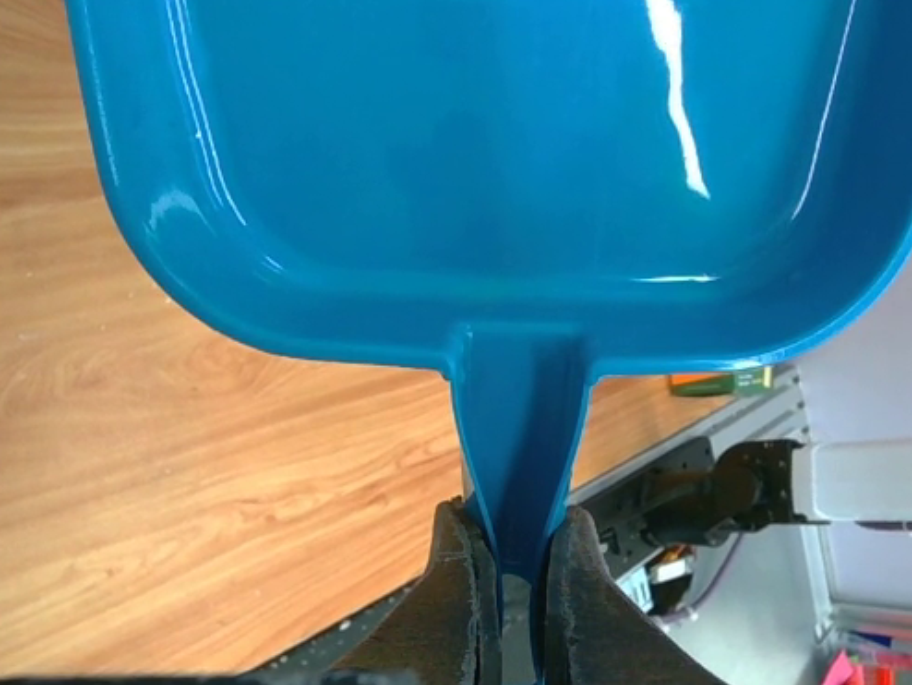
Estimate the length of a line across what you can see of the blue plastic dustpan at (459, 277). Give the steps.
Actual size ~ 10.5 cm
Endpoints: (156, 277), (888, 277)
Size in the image = 888 - 156 = 732 px
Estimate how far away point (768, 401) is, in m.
0.855
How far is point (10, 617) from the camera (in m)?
0.357
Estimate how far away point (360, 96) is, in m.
0.123
